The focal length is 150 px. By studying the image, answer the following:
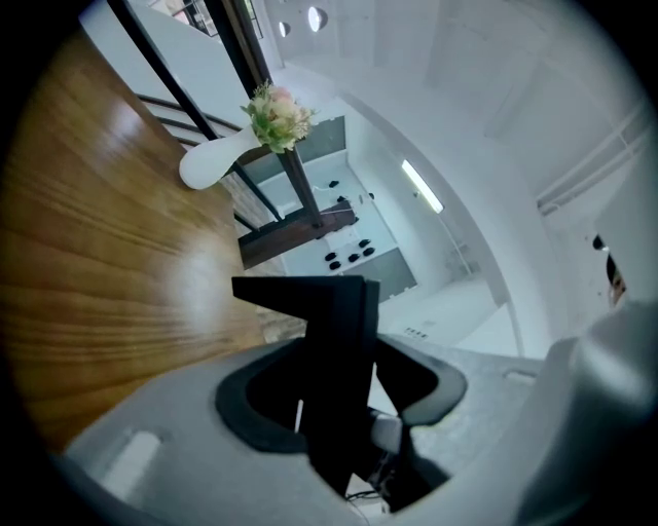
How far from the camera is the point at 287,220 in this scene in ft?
3.414

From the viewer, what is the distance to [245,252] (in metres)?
1.276

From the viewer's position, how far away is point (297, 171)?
70.5 cm

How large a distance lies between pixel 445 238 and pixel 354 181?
2.861 meters

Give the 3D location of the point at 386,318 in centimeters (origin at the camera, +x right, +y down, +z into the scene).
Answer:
(105.5, 116.6, 301.9)

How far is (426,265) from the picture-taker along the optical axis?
11.123 feet

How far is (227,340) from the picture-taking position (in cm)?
28.4

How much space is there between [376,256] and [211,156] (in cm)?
354.9

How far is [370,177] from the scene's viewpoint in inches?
152.60

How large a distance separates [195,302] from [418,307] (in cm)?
327.5

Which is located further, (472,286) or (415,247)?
(415,247)

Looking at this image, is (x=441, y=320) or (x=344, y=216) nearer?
(x=344, y=216)

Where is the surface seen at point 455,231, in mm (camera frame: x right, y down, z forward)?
(2629, -677, 2847)

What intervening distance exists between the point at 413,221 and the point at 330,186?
2.378m

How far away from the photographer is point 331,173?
410.0 centimetres

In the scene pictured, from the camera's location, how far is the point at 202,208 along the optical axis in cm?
35.0

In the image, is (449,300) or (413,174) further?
(413,174)

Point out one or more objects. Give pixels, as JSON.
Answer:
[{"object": "telephone", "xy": [334, 349]}, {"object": "table", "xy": [103, 237]}]
